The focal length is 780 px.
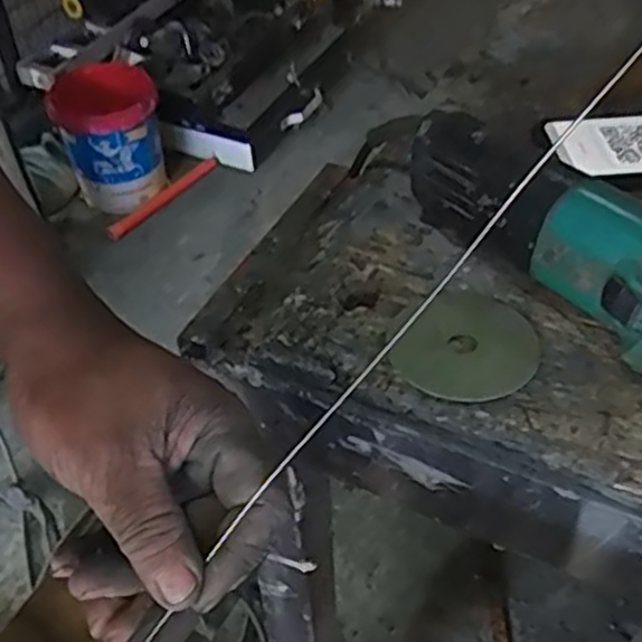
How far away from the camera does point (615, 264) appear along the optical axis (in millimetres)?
388

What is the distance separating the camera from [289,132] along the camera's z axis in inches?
68.95

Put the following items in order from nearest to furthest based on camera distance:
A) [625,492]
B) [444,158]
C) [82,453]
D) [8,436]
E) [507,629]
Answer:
[82,453], [625,492], [444,158], [507,629], [8,436]

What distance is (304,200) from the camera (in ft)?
1.743

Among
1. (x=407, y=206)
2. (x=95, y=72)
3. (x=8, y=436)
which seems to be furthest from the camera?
(x=95, y=72)

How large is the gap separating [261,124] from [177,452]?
152.1cm

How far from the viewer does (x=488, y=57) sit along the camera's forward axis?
657mm

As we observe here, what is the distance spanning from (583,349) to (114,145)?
1.280 m

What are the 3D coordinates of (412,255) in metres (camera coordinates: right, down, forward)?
(0.055, -0.038, 0.477)

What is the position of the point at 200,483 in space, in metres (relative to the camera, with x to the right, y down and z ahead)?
(-0.045, 0.061, 0.288)

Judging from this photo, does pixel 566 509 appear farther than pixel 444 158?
No

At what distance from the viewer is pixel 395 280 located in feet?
1.523

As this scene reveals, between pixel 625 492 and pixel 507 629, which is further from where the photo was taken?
pixel 507 629

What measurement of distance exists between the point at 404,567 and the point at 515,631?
177mm

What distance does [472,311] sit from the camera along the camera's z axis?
1.459 feet

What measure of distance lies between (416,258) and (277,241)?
0.091m

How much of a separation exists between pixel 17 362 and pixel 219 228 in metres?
1.374

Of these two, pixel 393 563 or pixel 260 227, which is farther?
pixel 260 227

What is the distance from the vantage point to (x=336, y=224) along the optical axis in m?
0.507

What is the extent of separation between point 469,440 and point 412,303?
0.096 meters

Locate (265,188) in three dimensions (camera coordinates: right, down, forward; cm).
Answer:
(-11.4, -26.9, 167.1)

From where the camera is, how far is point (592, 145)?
0.542 m

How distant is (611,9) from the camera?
0.697 meters
